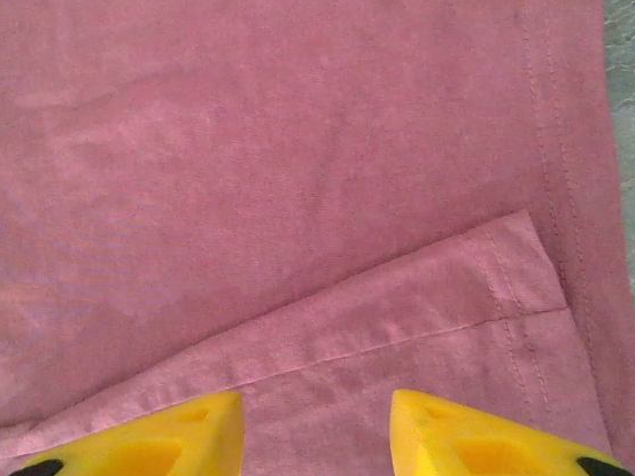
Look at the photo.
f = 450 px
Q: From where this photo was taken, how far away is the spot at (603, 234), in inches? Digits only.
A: 5.7
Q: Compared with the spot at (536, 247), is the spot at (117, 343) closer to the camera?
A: No.
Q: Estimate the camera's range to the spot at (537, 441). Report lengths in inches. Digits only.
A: 2.7
